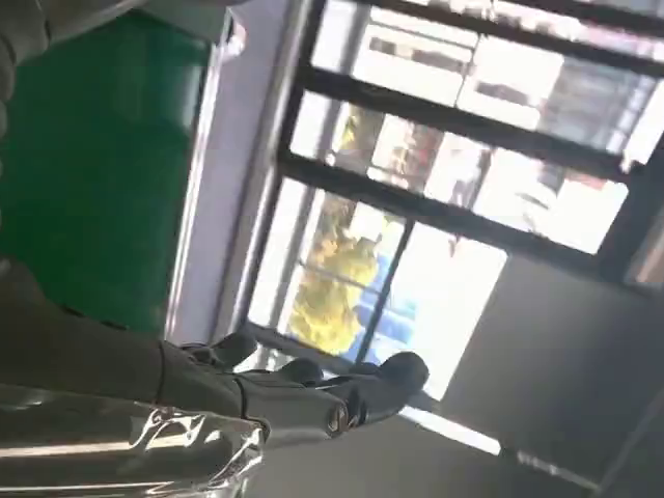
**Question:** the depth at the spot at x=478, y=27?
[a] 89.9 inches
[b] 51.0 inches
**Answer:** [a] 89.9 inches

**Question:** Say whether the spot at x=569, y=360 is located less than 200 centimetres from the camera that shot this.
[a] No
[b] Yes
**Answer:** [a] No

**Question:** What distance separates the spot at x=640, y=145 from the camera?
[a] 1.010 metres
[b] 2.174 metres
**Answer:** [b] 2.174 metres

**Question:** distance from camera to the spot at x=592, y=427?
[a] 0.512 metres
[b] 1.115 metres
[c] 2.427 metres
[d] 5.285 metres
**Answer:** [c] 2.427 metres

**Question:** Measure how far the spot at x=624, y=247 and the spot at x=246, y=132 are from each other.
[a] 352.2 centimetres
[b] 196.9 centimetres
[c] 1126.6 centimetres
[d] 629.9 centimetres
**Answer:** [b] 196.9 centimetres

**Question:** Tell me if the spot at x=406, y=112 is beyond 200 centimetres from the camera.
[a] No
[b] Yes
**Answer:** [b] Yes

